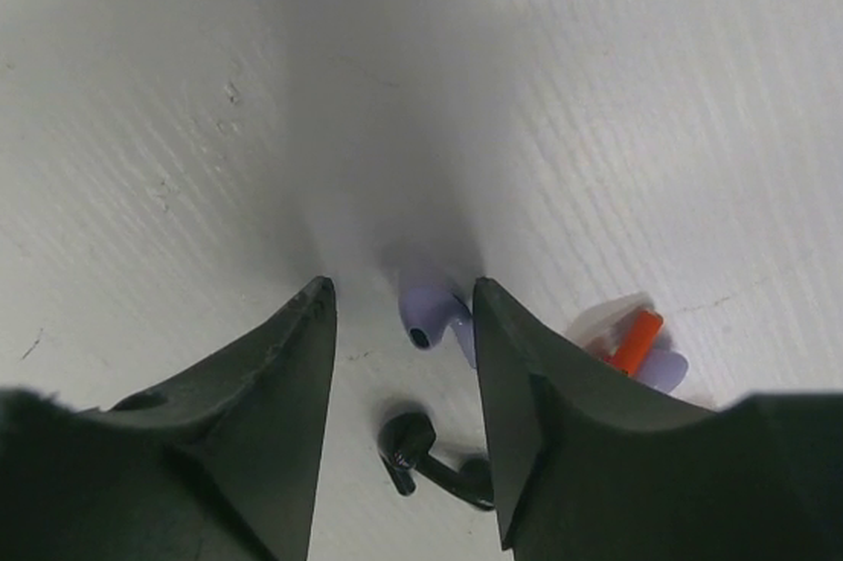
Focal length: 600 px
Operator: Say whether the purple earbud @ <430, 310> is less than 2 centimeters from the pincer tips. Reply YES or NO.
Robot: YES.
